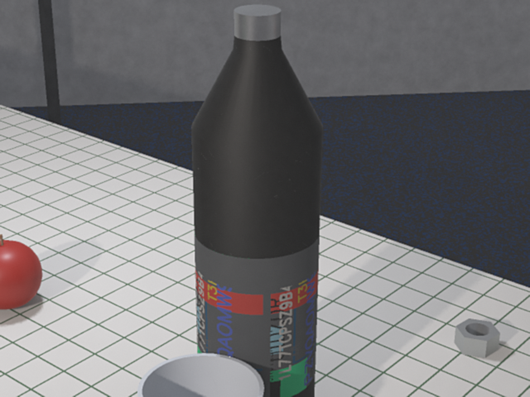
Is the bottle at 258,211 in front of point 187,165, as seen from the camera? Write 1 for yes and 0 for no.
1
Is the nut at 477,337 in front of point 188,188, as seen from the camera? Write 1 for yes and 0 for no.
1
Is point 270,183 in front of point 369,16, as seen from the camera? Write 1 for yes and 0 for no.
1
